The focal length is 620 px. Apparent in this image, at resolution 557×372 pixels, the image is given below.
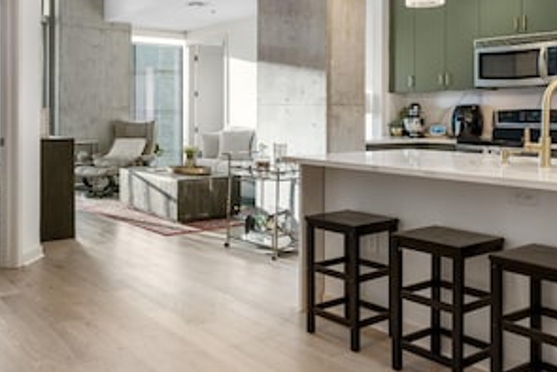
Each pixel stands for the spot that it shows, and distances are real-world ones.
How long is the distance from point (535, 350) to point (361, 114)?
3.10 m

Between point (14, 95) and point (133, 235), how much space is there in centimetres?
193

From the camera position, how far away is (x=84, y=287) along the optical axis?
4106mm

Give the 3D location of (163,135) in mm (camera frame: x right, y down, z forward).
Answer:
(-1941, -856, 10196)

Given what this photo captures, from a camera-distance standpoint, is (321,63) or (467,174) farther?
(321,63)

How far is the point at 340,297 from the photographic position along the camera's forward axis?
12.2 feet

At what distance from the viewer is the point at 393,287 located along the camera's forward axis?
9.95 ft

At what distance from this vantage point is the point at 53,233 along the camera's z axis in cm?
543

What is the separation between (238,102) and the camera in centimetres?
1000

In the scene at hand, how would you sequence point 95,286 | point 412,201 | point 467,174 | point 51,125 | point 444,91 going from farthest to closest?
point 51,125
point 444,91
point 95,286
point 412,201
point 467,174

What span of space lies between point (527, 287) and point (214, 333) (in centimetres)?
154

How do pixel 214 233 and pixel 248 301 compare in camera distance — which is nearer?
pixel 248 301

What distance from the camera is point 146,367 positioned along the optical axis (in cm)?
291

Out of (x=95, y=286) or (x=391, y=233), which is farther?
(x=95, y=286)

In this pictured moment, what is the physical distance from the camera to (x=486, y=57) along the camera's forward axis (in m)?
6.07

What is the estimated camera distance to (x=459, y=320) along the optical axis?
2.69 metres

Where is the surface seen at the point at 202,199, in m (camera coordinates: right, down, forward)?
(-0.83, 0.14, 6.65)

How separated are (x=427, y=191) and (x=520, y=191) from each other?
48 cm

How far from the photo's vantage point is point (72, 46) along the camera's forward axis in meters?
8.71

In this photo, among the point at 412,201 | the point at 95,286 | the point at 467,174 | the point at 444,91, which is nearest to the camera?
the point at 467,174

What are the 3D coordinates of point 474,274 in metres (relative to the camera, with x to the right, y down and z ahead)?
(0.91, 0.41, 3.11)

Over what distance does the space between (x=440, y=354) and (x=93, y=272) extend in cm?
251

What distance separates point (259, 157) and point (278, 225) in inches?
26.5
